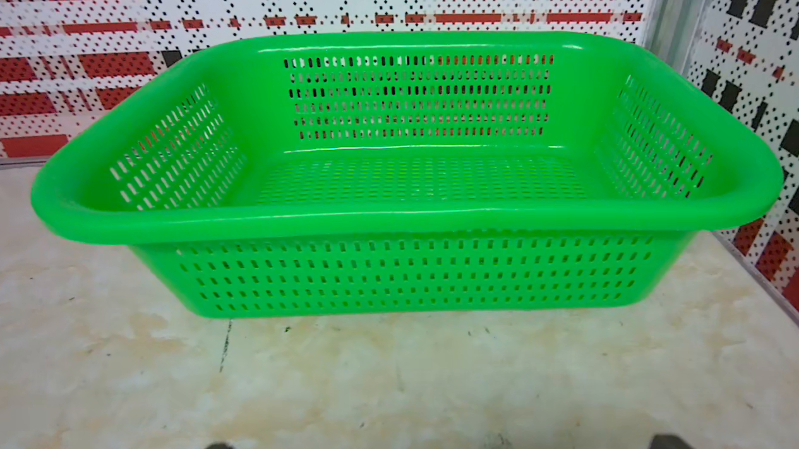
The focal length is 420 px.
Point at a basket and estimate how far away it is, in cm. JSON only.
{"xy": [403, 221], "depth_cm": 19.2}
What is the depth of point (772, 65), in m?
0.347
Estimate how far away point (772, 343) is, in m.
0.260
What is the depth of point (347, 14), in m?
0.435
